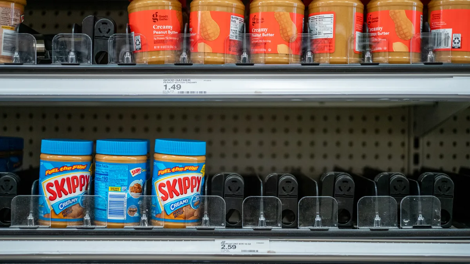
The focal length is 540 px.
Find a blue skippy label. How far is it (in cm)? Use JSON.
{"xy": [119, 191], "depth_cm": 79.9}
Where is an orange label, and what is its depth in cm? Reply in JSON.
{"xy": [394, 30], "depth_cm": 77.9}
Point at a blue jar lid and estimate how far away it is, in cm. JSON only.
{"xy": [66, 146], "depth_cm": 80.6}
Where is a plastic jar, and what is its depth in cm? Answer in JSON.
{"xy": [64, 180], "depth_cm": 80.3}
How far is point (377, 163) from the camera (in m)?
1.072
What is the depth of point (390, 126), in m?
1.073
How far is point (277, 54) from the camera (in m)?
0.782
